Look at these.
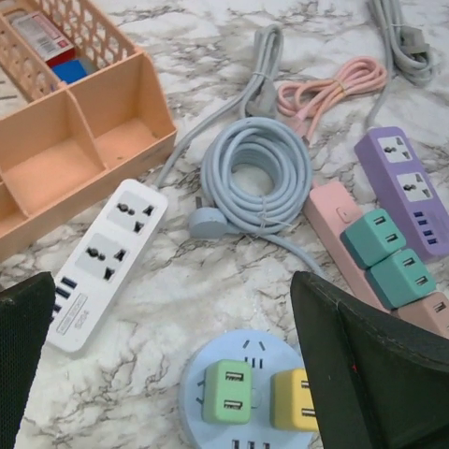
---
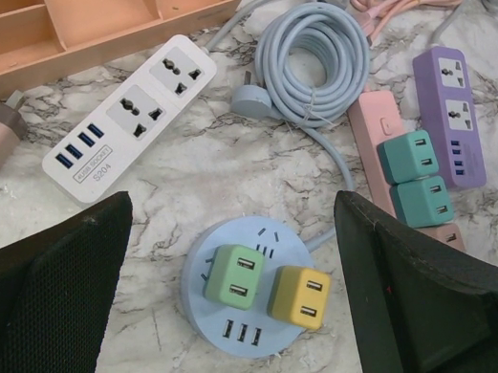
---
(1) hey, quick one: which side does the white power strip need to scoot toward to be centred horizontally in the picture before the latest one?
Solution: right
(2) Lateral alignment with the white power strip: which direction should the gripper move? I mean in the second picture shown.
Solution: left
